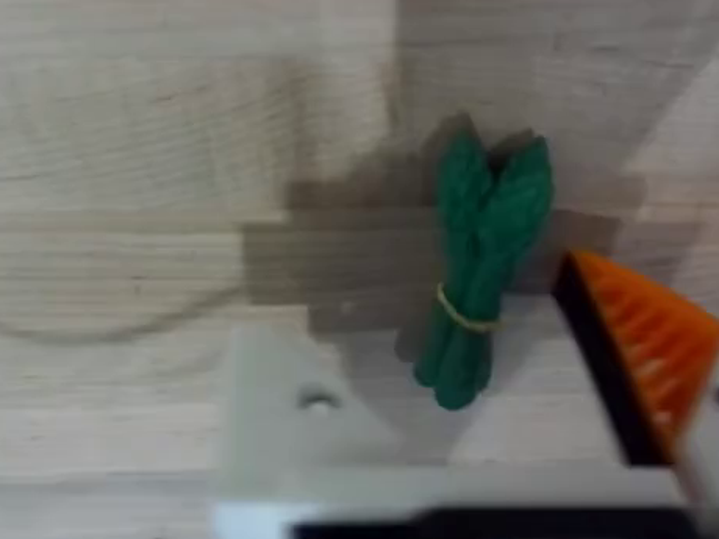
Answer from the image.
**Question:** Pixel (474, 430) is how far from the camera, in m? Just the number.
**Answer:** 0.234

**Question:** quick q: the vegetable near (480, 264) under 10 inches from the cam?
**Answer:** Yes

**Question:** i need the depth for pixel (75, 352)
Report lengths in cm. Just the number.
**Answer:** 19.9

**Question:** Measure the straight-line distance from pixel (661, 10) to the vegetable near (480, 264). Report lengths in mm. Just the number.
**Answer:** 83

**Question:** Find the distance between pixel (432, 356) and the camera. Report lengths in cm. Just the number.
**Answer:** 20.6

